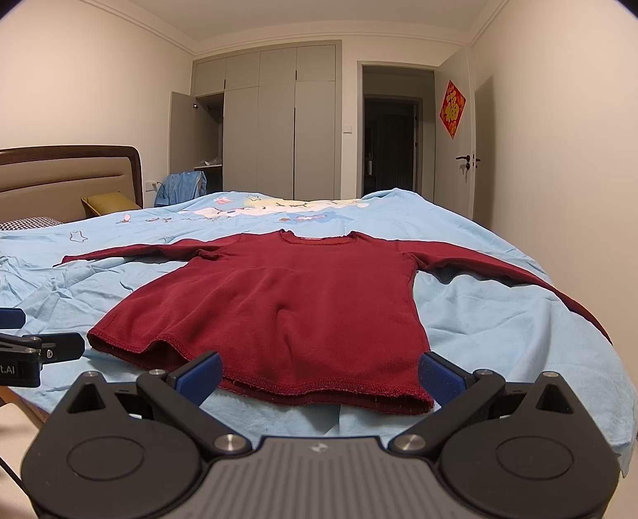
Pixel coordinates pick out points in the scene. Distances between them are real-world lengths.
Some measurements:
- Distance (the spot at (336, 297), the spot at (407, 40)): 337 centimetres
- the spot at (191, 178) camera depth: 278 centimetres
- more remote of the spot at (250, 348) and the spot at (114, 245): the spot at (114, 245)
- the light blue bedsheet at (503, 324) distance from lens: 33 centimetres
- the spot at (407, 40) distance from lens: 257 centimetres
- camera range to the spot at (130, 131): 224 centimetres
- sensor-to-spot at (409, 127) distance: 414 centimetres
